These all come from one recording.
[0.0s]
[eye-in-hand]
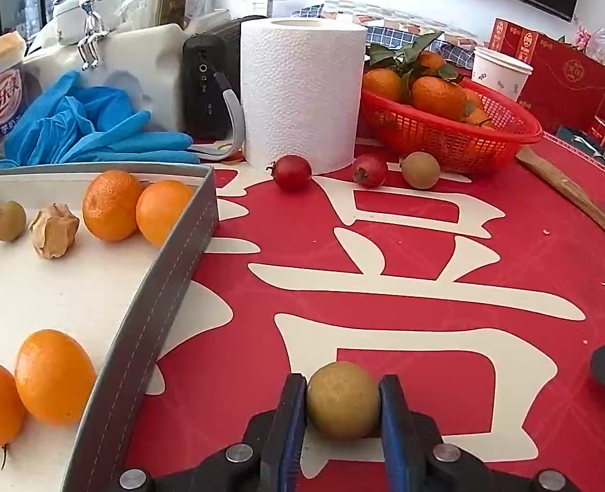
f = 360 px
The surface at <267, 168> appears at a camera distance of 0.210 m.
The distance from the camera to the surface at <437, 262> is 0.177 m.
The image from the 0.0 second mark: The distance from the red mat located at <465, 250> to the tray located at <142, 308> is 0.165 m.
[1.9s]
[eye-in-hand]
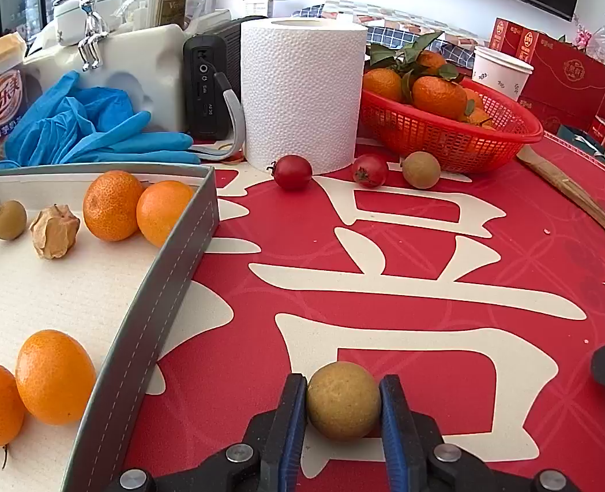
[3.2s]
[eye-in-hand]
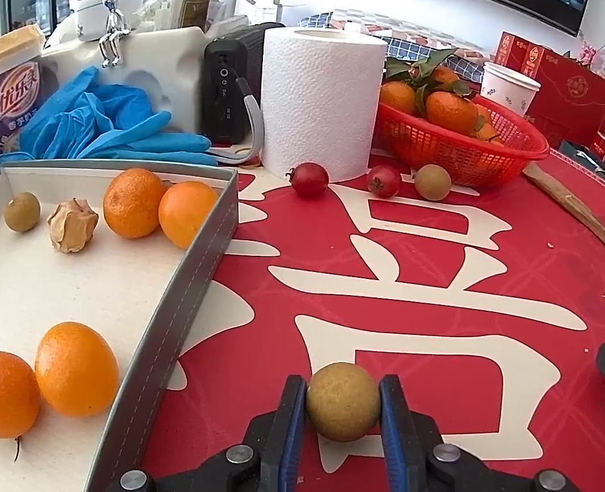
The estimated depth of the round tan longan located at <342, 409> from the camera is 0.099 m.
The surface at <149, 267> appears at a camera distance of 0.169 m.
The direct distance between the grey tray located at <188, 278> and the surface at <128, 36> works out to 0.213 m.
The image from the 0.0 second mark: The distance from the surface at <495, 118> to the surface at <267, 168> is 0.232 m.
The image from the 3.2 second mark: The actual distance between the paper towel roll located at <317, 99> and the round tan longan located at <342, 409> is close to 0.171 m.
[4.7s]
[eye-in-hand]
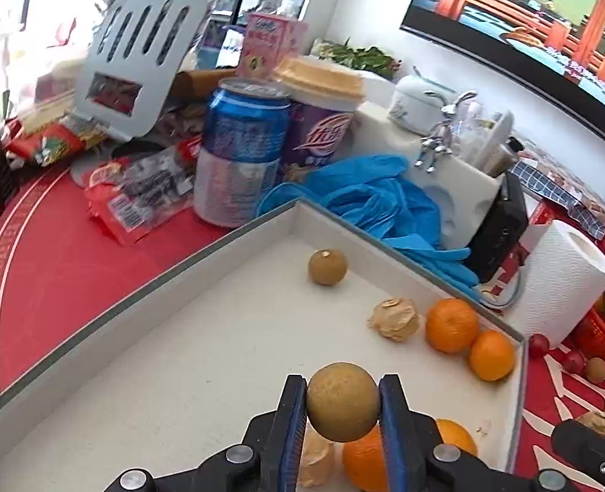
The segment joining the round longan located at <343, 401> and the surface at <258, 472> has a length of 0.037 m.
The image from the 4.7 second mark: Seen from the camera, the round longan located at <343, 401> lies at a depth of 0.100 m.
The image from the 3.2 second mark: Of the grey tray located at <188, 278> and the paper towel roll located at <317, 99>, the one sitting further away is the paper towel roll.
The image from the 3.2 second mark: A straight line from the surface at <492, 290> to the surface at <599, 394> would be 0.087 m long.
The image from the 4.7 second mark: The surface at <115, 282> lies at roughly 0.210 m from the camera.
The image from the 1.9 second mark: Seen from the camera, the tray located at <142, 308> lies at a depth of 0.115 m.
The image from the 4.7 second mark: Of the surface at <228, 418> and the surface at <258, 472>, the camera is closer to the surface at <258, 472>.
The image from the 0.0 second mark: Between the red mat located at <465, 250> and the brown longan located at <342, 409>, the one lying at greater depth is the red mat.
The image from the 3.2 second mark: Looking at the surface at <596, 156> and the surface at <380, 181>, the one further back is the surface at <596, 156>.
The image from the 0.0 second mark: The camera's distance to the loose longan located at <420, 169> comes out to 0.213 m.
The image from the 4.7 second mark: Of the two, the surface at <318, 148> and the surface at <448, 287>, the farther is the surface at <318, 148>.
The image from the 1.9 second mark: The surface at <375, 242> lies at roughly 0.186 m from the camera.
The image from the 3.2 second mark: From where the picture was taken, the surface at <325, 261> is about 0.182 m away.
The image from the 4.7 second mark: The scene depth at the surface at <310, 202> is 0.271 m.
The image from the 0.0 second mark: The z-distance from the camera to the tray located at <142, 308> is 0.115 m.
